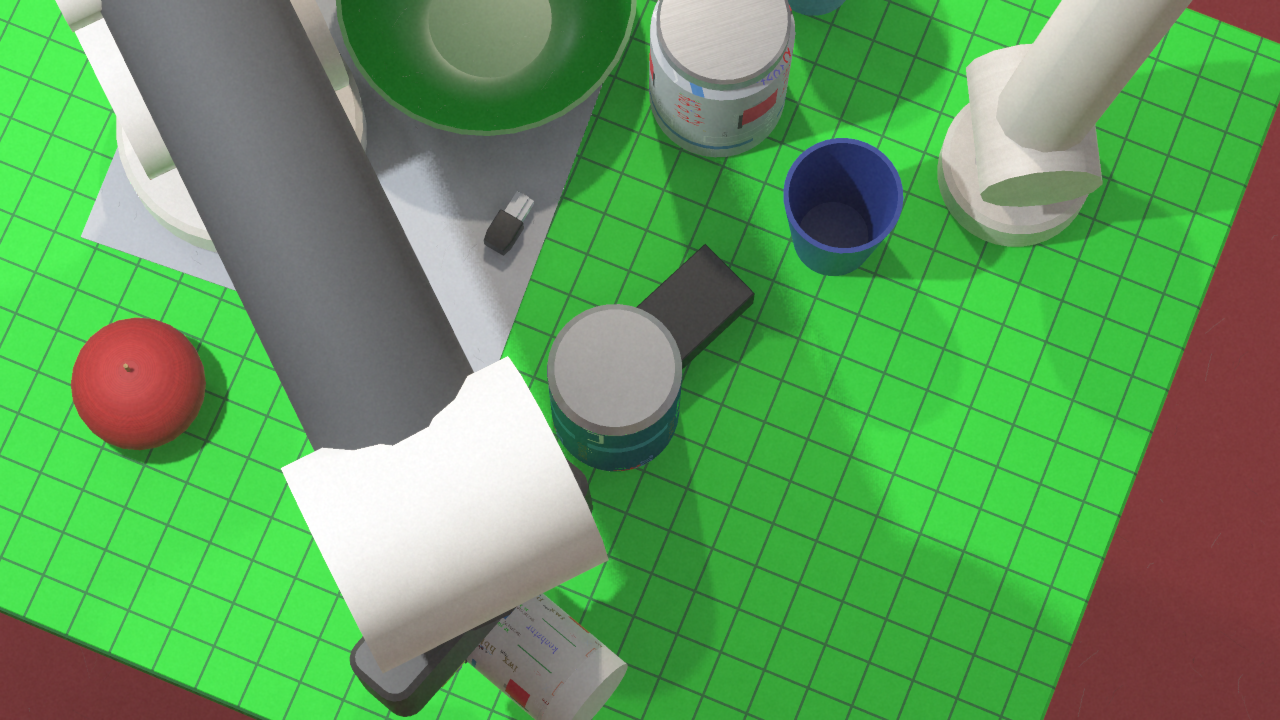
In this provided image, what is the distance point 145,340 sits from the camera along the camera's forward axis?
167.9cm

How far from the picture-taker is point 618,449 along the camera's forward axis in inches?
65.48

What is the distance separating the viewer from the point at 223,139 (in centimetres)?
140.1

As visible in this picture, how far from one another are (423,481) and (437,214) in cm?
42.1

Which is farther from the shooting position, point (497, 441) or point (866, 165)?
point (866, 165)

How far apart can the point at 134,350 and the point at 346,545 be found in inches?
14.19

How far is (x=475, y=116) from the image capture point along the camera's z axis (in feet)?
5.757

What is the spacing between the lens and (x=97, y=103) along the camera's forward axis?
5.838ft

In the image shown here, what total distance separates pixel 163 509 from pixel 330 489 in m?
0.377

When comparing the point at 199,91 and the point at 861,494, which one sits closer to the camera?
the point at 199,91

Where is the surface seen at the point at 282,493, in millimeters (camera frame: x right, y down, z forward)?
(-207, 77, 1726)

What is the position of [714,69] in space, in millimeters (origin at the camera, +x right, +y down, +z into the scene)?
(41, -160, 1645)

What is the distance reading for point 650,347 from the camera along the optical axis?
1633mm

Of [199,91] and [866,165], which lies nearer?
[199,91]

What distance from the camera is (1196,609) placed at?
2.665 metres

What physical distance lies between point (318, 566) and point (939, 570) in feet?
1.171

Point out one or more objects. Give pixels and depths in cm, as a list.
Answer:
- jar (719, 71): 164.5 cm
- cup (841, 204): 176.3 cm

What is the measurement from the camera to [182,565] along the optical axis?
1716mm
